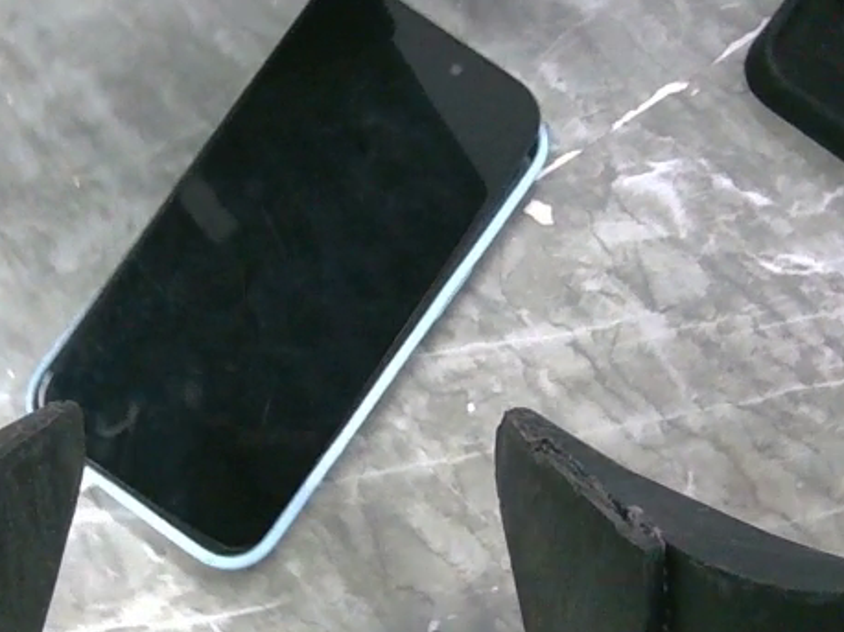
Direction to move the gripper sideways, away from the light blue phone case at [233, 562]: right.
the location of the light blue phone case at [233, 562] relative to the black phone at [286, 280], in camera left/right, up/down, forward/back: 1 in to the left, 3 in down and 1 in back
